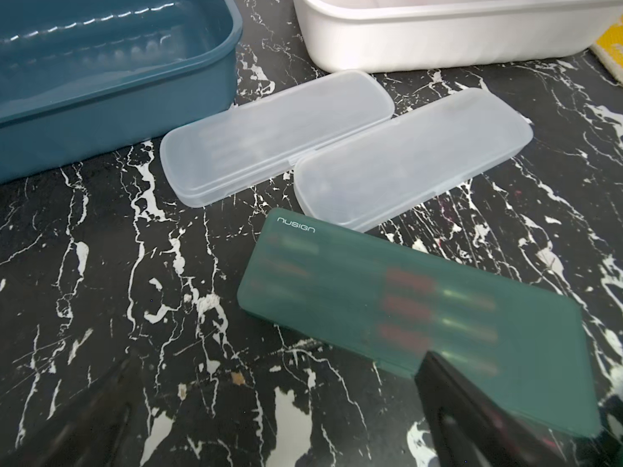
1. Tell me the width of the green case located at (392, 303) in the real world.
~7.0 cm
